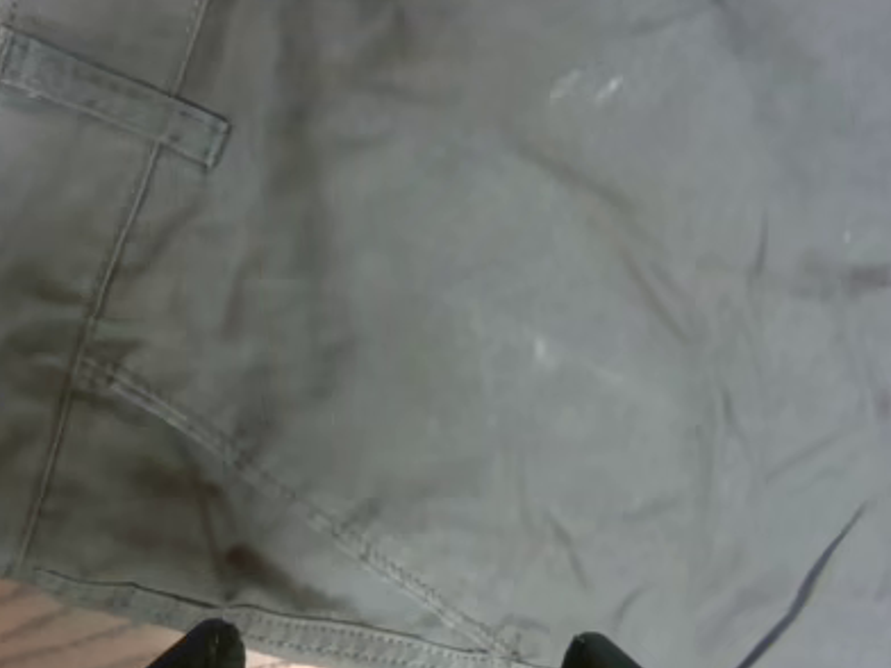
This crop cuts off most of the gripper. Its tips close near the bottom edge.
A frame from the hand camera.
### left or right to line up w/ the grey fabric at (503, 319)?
right

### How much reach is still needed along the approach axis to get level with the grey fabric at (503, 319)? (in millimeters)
around 128 millimeters

